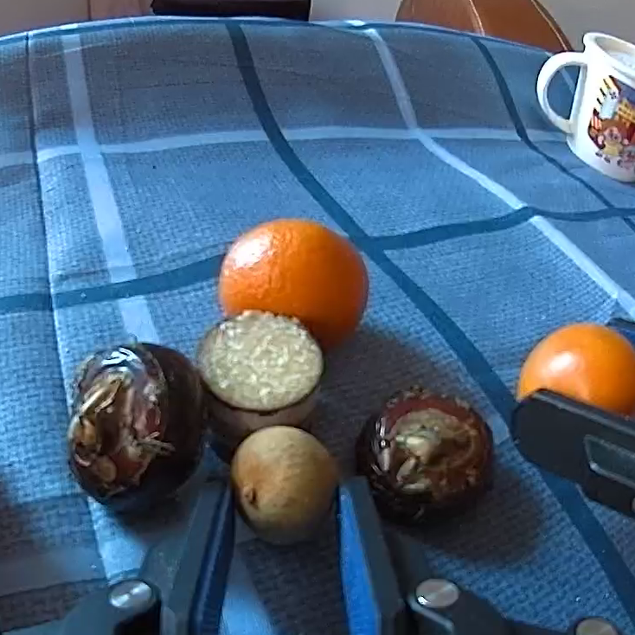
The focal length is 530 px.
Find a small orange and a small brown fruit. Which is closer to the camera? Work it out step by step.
Small orange: at (297, 270), depth: about 15.0 cm
Small brown fruit: at (282, 469), depth: about 11.4 cm
Comparison: 11.4 < 15.0
Answer: small brown fruit
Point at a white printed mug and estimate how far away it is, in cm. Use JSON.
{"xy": [628, 101], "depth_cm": 28.9}
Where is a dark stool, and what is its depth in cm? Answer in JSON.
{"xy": [186, 0], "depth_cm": 154.5}
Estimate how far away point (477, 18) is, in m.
1.028
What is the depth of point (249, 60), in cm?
29.3
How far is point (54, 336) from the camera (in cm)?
17.4
